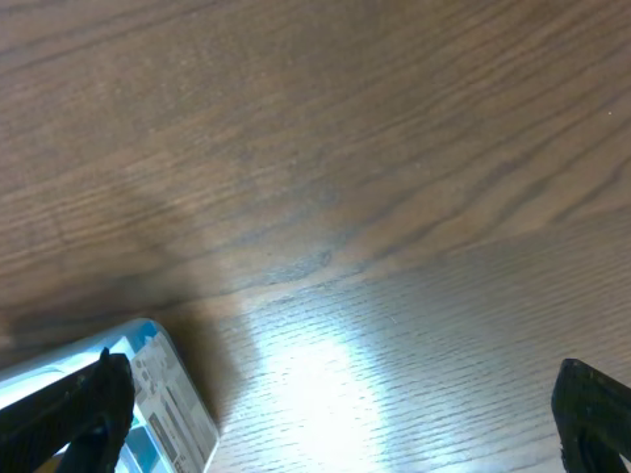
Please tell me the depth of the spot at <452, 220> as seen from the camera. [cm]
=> 26.3 centimetres
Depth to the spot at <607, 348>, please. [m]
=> 0.267 metres
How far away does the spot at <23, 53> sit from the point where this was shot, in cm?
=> 27.5 centimetres
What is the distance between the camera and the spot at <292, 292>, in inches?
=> 11.2 inches
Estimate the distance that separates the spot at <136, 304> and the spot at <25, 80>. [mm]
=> 159 millimetres
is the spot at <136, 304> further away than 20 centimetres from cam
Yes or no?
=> yes
